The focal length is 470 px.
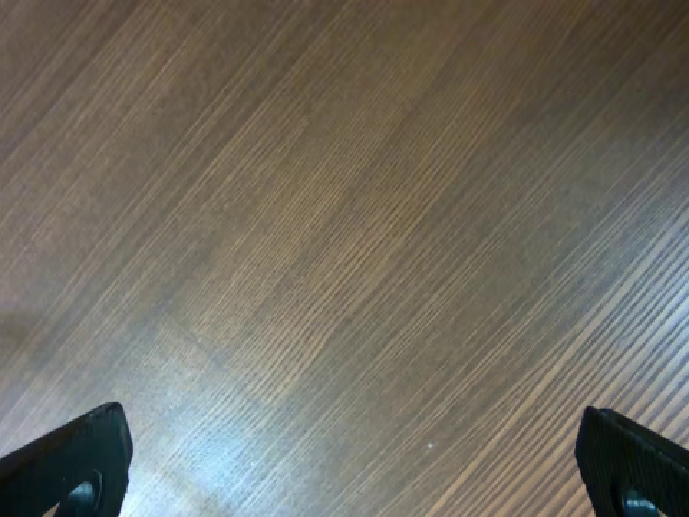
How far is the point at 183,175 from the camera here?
12.83 inches

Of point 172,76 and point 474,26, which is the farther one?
point 172,76

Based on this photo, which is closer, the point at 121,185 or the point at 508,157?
the point at 508,157

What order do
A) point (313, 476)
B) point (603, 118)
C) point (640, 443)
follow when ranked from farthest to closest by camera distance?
point (313, 476)
point (603, 118)
point (640, 443)

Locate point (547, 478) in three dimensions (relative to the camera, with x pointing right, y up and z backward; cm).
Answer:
(12.8, -13.9, -28.7)

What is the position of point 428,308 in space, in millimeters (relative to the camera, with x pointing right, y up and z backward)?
(54, -32, -300)

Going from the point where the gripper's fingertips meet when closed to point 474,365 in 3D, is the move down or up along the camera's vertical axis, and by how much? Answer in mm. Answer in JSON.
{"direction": "down", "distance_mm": 34}

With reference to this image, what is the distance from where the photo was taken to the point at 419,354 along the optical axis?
30.0 centimetres

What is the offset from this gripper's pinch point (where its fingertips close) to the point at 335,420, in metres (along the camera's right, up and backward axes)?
(-0.010, -0.072, -0.213)

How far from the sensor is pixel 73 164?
13.33 inches

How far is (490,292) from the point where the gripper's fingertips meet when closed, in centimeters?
21.8

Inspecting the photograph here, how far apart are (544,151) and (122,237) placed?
0.953ft

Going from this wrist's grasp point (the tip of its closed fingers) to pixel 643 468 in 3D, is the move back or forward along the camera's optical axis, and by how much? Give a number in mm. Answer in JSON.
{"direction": "back", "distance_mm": 22}

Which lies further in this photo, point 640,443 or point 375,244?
point 375,244

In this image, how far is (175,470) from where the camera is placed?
12.77 inches

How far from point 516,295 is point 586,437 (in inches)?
8.23

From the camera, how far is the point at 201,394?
1.057 ft

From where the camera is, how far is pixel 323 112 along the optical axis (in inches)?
12.26

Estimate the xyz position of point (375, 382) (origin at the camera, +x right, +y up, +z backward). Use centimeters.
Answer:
(2.0, -8.1, -30.4)

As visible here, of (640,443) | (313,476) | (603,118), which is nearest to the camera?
(640,443)

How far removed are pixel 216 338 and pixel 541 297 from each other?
0.216 meters

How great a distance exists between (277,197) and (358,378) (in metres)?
0.131

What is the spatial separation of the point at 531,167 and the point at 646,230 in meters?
0.080

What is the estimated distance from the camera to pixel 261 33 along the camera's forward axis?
12.54 inches

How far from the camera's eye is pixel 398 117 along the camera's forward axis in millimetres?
304

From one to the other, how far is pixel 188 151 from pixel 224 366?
0.150m

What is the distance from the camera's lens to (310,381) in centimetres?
31.1
